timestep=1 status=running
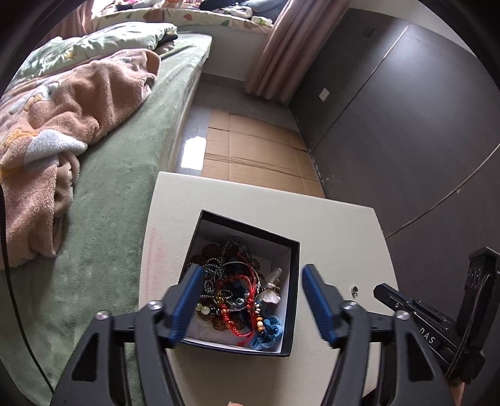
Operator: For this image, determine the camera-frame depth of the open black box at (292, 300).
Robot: The camera is 16.0 centimeters from the open black box at (292, 300).
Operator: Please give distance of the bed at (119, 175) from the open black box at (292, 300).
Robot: 25.5 centimeters
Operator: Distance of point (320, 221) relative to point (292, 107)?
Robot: It comes to 151.1 centimeters.
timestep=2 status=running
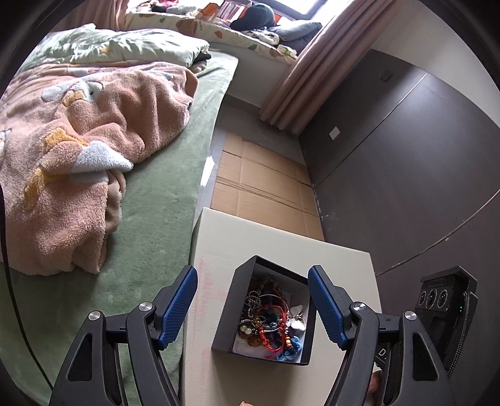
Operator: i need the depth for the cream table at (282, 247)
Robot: That's 31.8 centimeters.
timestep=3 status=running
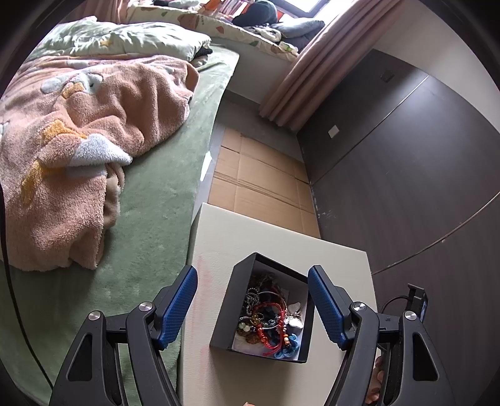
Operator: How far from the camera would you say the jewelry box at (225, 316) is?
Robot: 19.1 centimeters, roughly.
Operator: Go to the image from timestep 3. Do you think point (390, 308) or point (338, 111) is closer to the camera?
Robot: Point (390, 308), by the look of it.
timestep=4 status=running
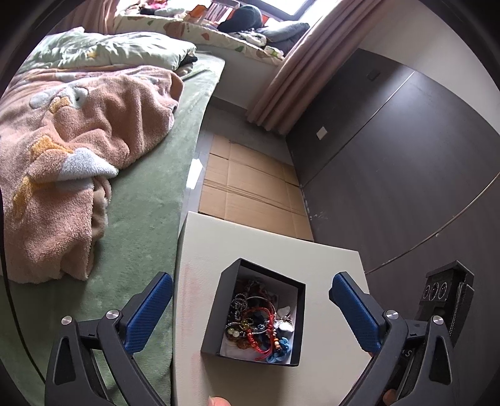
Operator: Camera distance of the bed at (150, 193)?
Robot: About 26.0 centimeters from the camera.
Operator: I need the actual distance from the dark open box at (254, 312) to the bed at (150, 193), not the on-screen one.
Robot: About 22.3 centimeters, straight-line.
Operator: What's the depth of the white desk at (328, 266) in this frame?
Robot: 37.0 centimeters or so.
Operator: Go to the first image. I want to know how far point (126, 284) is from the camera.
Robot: About 16.0 centimeters.
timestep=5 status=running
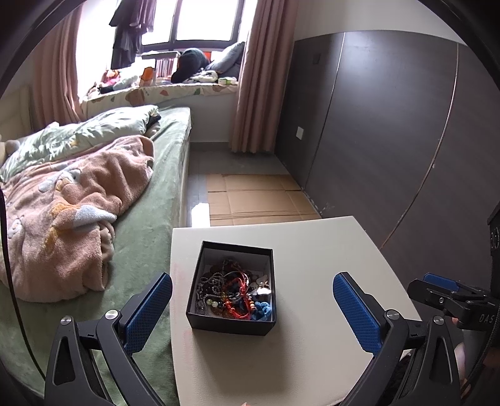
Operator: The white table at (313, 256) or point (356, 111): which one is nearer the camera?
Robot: The white table at (313, 256) is closest.
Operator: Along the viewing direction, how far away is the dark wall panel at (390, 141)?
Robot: Roughly 59.2 centimeters.
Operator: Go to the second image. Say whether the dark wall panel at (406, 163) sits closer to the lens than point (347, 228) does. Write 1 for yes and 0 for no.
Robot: 1
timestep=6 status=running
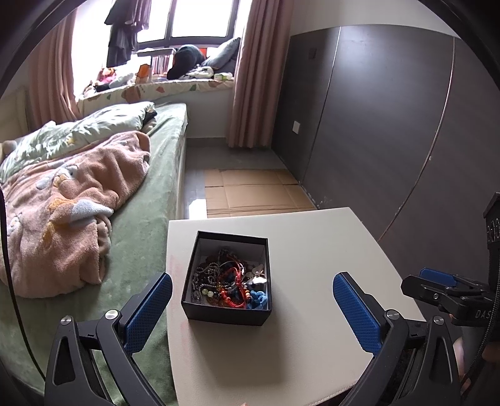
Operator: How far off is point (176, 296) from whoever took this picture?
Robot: It's about 24.2 centimeters away.
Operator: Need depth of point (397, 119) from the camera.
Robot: The camera is 52.2 centimeters from point (397, 119).
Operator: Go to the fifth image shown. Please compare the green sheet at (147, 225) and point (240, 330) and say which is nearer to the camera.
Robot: Point (240, 330), it seems.
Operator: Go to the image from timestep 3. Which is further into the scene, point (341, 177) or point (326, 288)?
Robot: Point (341, 177) sits farther back.
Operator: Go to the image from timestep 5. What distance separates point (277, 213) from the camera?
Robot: I'd say 113.0 centimeters.
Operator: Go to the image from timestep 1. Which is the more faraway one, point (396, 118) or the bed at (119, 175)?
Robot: Point (396, 118), by depth.
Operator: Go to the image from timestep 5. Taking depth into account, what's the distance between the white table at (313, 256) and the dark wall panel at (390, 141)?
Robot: Looks like 64.8 centimeters.
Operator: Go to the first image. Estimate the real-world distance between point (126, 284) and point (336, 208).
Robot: Around 34.1 centimeters, point to point.
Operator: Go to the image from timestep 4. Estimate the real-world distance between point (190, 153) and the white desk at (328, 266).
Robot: ~36.9 centimeters
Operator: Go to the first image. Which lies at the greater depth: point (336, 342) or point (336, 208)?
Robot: Point (336, 208), I'd say.
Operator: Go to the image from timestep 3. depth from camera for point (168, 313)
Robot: It's roughly 7.2 centimeters from the lens.
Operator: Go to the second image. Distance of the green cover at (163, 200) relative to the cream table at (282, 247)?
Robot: roughly 20.3 centimeters
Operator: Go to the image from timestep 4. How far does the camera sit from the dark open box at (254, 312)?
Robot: Roughly 22.1 centimeters.
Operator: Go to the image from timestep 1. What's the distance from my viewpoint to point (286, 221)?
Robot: About 27.2 centimeters from the camera.
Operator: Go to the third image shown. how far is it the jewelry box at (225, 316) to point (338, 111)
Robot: Looks like 149.5 centimeters.
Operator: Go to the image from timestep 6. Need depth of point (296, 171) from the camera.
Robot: It's roughly 139.4 centimeters from the lens.
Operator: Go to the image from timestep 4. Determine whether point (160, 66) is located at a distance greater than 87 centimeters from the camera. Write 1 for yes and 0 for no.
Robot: 0
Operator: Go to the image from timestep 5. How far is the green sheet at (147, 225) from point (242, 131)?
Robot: I get 137.2 centimeters.
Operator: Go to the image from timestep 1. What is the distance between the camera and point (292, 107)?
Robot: Looks like 144.3 centimeters.
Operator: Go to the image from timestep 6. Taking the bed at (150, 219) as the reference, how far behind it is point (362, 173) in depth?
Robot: Close to 43.2 centimeters.
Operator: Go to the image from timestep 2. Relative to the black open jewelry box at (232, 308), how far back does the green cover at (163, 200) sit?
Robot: By about 6.6 centimeters.
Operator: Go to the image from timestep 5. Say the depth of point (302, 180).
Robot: Depth: 135.2 centimeters.
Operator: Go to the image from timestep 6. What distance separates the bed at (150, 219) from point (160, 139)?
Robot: Estimated: 46.9 centimeters.
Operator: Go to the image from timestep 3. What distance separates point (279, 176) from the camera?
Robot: The depth is 118.3 centimeters.
